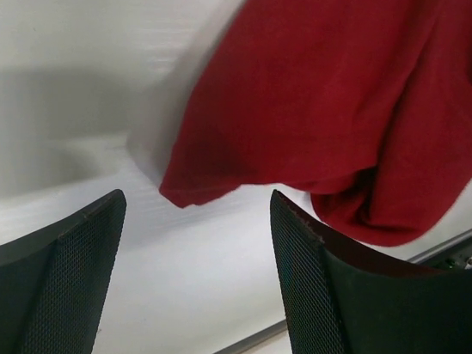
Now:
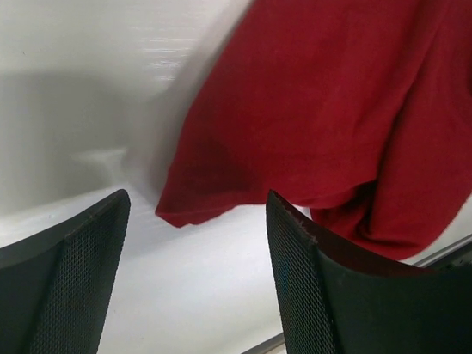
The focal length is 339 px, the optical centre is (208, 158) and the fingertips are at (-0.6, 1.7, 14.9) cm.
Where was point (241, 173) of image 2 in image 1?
[243, 155]
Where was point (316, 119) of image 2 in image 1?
[317, 102]
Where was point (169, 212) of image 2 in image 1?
[173, 191]
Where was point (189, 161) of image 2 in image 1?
[192, 144]
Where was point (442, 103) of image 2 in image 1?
[440, 91]
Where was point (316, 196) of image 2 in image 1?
[317, 179]
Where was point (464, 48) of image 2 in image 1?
[463, 37]
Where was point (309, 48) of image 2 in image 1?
[311, 32]
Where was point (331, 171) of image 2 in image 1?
[331, 155]
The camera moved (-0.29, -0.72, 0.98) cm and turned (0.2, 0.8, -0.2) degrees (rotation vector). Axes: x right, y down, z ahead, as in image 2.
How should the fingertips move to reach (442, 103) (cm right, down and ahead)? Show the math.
Same point in image 1: (440, 91)
Lens distortion: small
With the camera's turn undone = (440, 91) rotated by (-0.2, -0.8, 0.2) degrees = (433, 94)
Shift in x = 433 - 442 = -9 px, too small to triangulate
Depth ≈ 21.5 cm
Right of the camera ≈ 15.0 cm
Down from the camera ≈ -3.6 cm
Offset = (right, down, depth) - fingertips = (15.0, -3.6, 21.5) - (-0.6, 1.7, 14.9) = (15.6, -5.3, 6.6) cm
Between the fingers? no
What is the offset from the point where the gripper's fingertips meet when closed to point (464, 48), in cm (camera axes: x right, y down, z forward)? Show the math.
Same point in image 1: (463, 37)
Lens distortion: small
With the camera's turn undone = (463, 37) rotated by (-0.2, -0.8, 0.2) degrees = (456, 40)
Shift in x = 456 - 464 = -8 px, too small to triangulate
Depth ≈ 21.2 cm
Right of the camera ≈ 16.2 cm
Down from the camera ≈ -7.0 cm
Offset = (right, down, depth) - fingertips = (16.2, -7.0, 21.2) - (-0.6, 1.7, 14.9) = (16.8, -8.7, 6.3) cm
Between the fingers? no
